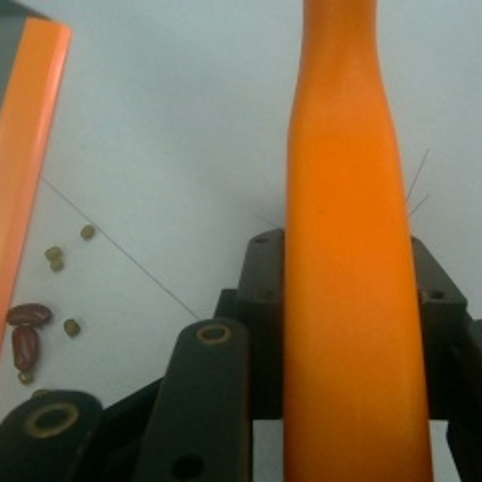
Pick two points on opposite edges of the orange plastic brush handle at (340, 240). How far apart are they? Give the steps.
True size ≈ 2.3 cm
Edges: (286, 240), (410, 240)
Apparent size = 410 - 286 = 124 px
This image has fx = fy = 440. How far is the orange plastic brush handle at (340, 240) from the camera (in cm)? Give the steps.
Depth = focal length · true size / apparent size = 440 · 2.3 / 124 = 8.2 cm
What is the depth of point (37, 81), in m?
0.173
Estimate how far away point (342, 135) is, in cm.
8.8
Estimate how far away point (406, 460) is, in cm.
6.3
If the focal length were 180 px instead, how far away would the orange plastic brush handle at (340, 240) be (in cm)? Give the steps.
Depth = focal length · true size / apparent size = 180 · 2.3 / 124 = 3.3 cm
